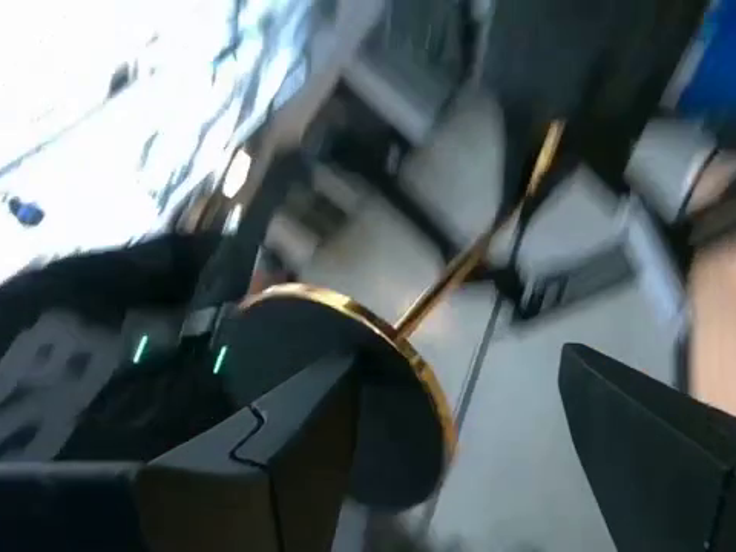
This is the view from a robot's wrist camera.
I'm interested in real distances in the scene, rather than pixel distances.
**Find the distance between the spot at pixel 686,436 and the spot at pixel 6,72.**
3173 mm

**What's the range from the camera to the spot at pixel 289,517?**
65 mm

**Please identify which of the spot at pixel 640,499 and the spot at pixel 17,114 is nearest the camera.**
the spot at pixel 640,499

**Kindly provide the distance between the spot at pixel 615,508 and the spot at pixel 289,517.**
54 mm

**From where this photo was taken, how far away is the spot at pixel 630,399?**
74 mm

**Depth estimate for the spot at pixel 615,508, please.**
79 mm

